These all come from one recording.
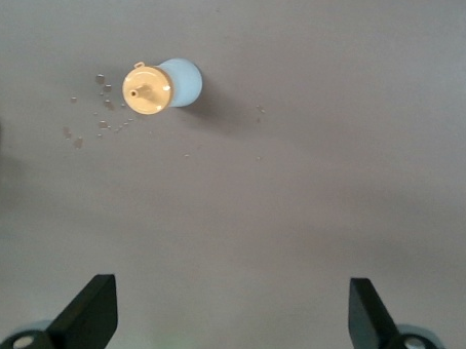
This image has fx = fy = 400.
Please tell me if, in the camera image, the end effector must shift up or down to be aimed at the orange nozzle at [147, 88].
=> Up
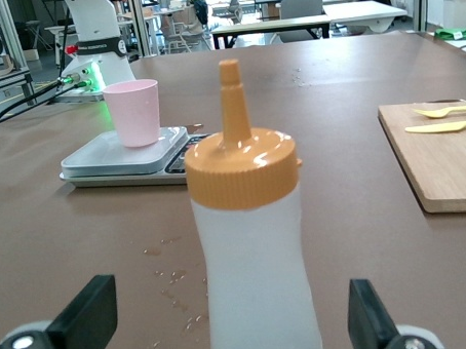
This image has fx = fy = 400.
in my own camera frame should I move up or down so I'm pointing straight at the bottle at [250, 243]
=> Up
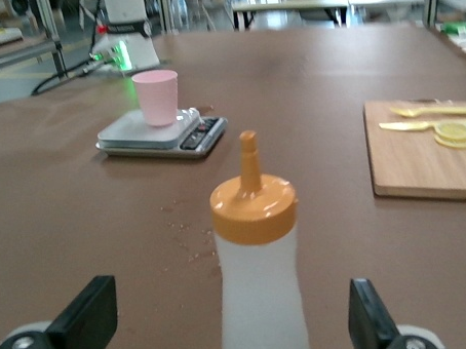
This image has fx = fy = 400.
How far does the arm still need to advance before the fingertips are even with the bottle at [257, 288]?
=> 0.077 m
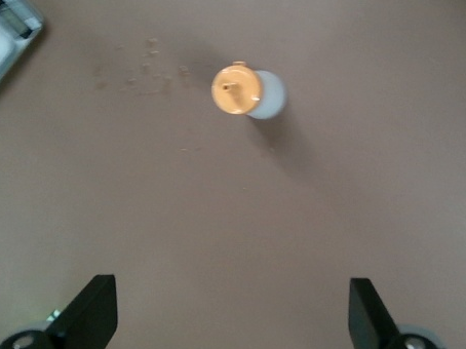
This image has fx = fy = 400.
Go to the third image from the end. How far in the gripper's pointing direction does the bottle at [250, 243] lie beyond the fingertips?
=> 0.015 m
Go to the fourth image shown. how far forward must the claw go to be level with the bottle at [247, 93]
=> 0.287 m
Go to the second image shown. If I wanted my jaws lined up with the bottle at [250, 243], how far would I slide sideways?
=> 0.006 m to the right
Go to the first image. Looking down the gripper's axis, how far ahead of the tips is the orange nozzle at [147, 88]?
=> 0.281 m
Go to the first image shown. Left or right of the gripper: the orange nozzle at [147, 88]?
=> Left
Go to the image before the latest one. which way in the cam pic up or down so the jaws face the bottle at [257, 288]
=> Down
